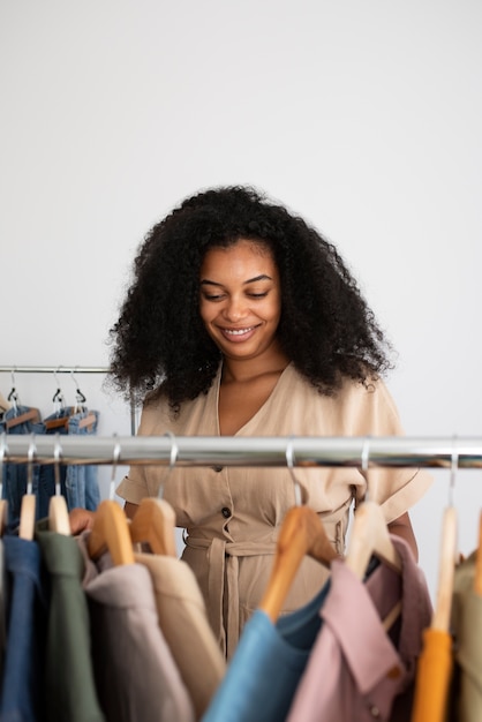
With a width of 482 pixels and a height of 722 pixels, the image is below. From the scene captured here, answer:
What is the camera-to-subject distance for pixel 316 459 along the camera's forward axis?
911mm

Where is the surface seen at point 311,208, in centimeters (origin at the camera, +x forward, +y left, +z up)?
(296, -25, 54)

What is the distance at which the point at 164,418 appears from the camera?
1733 millimetres

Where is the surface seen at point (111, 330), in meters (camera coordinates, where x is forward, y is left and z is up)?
(1.87, 0.29, 0.07)

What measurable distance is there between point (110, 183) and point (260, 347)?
154 cm

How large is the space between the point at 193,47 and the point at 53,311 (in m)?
1.06

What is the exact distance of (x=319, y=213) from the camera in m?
2.96

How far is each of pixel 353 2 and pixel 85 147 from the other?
1.06 meters

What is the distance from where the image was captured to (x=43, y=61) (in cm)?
301

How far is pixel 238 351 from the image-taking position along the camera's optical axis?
5.30ft

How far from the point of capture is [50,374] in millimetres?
3084

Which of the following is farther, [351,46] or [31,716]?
[351,46]

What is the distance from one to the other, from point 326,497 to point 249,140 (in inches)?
70.1

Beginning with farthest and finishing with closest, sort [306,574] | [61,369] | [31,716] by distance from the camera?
[61,369]
[306,574]
[31,716]

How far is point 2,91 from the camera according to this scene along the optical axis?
302cm

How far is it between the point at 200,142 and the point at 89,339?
0.80 metres

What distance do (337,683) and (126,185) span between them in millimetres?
2470

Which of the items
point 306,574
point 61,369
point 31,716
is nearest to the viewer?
point 31,716

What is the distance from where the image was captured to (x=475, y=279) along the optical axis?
2.91 meters

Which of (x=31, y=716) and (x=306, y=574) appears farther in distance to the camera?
(x=306, y=574)

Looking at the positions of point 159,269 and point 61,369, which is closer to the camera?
point 159,269

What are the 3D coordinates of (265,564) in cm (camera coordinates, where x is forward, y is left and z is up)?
(153, -4, -37)

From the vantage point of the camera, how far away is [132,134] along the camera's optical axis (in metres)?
2.99
